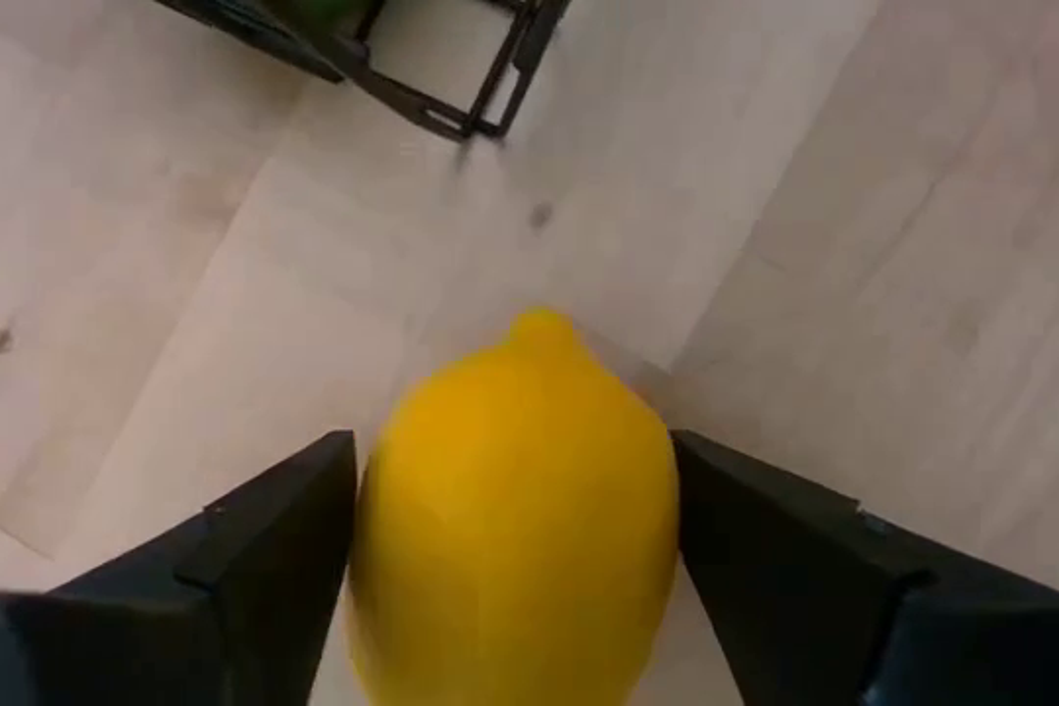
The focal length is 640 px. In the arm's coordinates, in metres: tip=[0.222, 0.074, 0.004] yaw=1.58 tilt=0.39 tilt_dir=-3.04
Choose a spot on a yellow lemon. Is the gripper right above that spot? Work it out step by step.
Yellow lemon: at (518, 489)
Going straight down, the gripper lands at: (511, 469)
Gap right in the image ≈ -0.001 m
Gap up in the image ≈ 0.000 m
Image right, in the arm's axes = (cos(yaw), sin(yaw)) = (cos(1.58), sin(1.58)) = (-0.009, 1.000)
Image up, in the arm's axes = (-sin(yaw), cos(yaw)) = (-1.000, -0.009)
Move = gap right × image right + gap up × image up = -0.001 × (-0.009, 1.000) + 0.000 × (-1.000, -0.009) = (0.000, -0.001) m
Target = tip + move = (0.222, 0.074) + (0.000, -0.001) = (0.222, 0.073) m
Length of the move = √(0.000² + (-0.001)²) = 0.001 m
Lined up (within 0.02 m)? 0.001 < 0.02, so yes
